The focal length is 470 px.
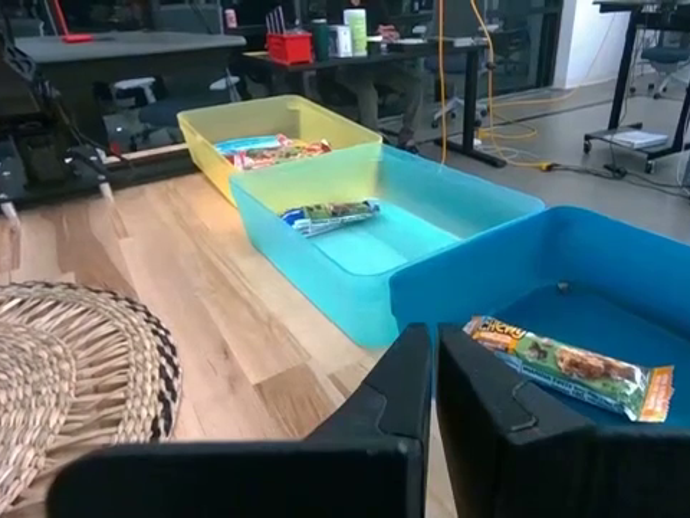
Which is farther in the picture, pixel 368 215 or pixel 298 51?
pixel 298 51

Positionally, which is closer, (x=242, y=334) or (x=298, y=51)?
(x=242, y=334)

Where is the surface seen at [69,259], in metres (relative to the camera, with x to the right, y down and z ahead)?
(-0.264, 0.001, 0.471)

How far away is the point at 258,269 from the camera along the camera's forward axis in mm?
436

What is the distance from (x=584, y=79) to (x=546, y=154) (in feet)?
8.349

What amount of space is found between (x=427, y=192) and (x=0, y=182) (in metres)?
0.515

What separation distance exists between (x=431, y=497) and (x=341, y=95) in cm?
244.0

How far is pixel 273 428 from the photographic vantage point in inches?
10.84

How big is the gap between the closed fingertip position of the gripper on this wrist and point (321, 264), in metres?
0.232

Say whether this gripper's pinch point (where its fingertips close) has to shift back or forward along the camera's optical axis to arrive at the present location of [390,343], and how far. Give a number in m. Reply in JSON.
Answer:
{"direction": "forward", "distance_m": 0.214}

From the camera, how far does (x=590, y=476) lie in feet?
0.121

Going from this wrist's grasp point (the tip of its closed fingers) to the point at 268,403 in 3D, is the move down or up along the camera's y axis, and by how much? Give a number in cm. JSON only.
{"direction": "down", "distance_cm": 7.0}

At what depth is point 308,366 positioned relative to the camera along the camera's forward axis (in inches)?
12.55

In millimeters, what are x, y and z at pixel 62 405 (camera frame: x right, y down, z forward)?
(-174, 90, 301)

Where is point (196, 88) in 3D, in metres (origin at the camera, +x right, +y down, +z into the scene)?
(-0.718, -0.829, 2.334)

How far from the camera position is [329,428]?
61mm

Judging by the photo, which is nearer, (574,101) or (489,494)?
(489,494)

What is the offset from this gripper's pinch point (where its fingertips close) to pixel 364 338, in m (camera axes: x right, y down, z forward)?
(-0.006, 0.037, 0.218)

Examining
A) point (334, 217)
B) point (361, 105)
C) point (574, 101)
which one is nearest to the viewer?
point (334, 217)

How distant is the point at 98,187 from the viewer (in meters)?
0.623

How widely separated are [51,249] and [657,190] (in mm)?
3018

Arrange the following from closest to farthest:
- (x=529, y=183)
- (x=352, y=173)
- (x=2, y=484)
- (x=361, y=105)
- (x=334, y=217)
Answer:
(x=2, y=484) → (x=334, y=217) → (x=352, y=173) → (x=361, y=105) → (x=529, y=183)

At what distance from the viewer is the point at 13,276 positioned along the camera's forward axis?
17.56 inches

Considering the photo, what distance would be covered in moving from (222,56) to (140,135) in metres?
1.561

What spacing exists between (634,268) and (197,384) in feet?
1.054

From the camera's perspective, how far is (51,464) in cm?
26.4

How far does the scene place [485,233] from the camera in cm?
32.7
